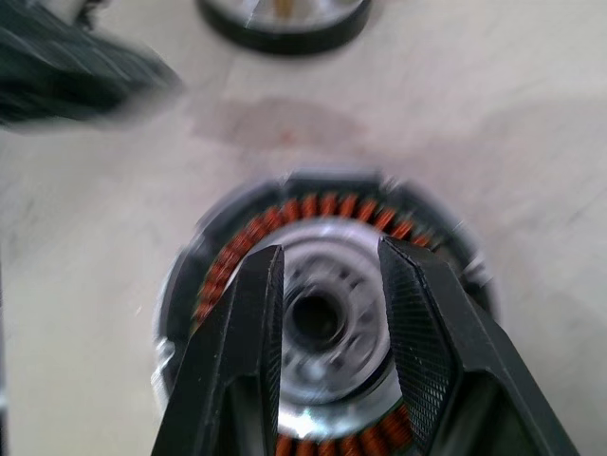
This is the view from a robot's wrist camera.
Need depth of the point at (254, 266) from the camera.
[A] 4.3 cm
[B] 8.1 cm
[B] 8.1 cm
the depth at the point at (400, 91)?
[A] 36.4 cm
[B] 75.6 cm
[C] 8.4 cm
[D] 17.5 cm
[D] 17.5 cm
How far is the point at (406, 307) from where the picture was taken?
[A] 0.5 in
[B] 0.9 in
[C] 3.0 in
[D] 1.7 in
[C] 3.0 in
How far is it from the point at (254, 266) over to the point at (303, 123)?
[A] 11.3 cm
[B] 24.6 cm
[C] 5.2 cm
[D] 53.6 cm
[A] 11.3 cm
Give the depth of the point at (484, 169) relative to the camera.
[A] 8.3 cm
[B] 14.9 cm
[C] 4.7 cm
[B] 14.9 cm
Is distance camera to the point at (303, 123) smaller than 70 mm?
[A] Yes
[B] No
[B] No
